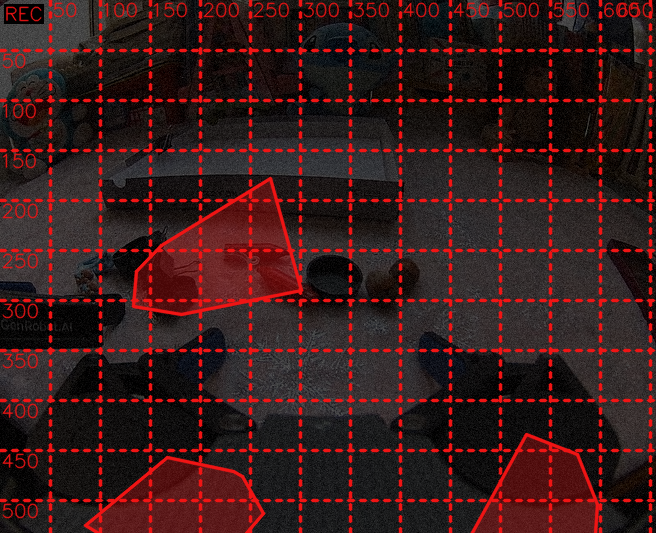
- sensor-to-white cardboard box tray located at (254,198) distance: 24.4 centimeters.
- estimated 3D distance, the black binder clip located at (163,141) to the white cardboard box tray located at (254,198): 22.1 centimeters.
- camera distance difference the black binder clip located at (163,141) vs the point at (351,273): 16.3 centimeters.
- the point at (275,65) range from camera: 46.1 centimeters.
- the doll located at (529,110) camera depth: 38.6 centimeters.
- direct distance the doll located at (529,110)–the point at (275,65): 45.1 centimeters.
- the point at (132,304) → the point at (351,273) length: 14.4 centimeters.
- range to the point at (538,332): 15.4 centimeters.
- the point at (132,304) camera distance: 17.0 centimeters.
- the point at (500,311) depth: 16.9 centimeters.
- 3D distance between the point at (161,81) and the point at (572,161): 79.2 centimeters.
